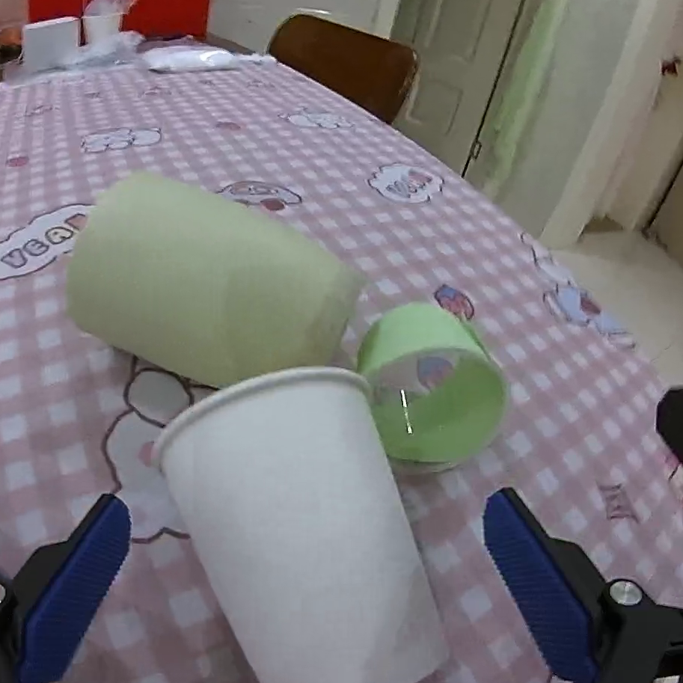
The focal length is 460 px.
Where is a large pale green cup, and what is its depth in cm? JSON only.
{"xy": [204, 280], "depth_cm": 15.6}
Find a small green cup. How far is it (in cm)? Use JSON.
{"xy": [432, 385], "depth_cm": 22.6}
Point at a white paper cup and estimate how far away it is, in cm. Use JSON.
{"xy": [301, 535], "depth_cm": 10.7}
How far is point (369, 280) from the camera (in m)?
0.28
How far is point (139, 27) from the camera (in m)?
0.75
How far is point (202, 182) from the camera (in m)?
0.33
